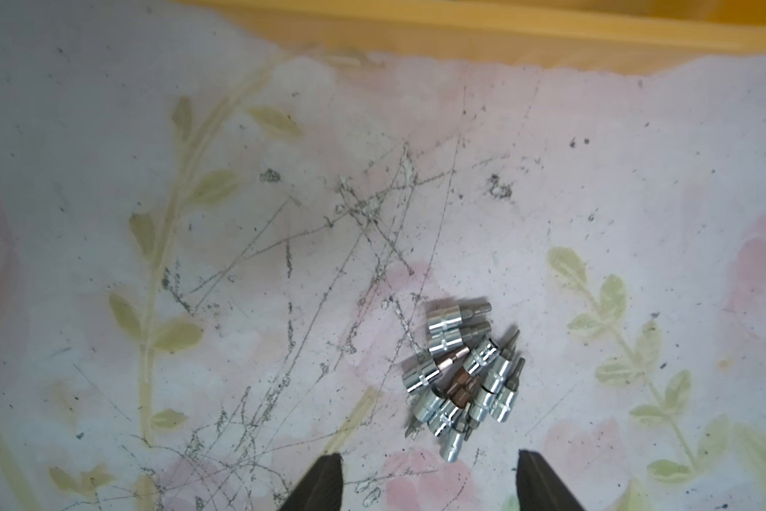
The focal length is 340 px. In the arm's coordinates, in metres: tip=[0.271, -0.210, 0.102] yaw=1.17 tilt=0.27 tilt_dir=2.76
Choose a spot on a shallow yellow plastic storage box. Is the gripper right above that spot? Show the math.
Shallow yellow plastic storage box: at (614, 30)
Where the gripper would land: (430, 355)
Error right in the picture ≈ 0.050 m
Error up in the picture ≈ 0.112 m
Picture right, in the arm's axes = (cos(yaw), sin(yaw)) = (cos(1.17), sin(1.17)) = (0.390, 0.921)
Picture up, in the arm's axes = (-sin(yaw), cos(yaw)) = (-0.921, 0.390)
Move = error right × picture right + error up × picture up = 0.050 × (0.390, 0.921) + 0.112 × (-0.921, 0.390) = (-0.084, 0.090) m
New position = tip + move = (0.271, -0.210) + (-0.084, 0.090) = (0.187, -0.120) m
Length of the move = √((-0.084)² + 0.090²) = 0.123 m
Lined up (within 0.02 m)? 0.123 ≥ 0.02, so no
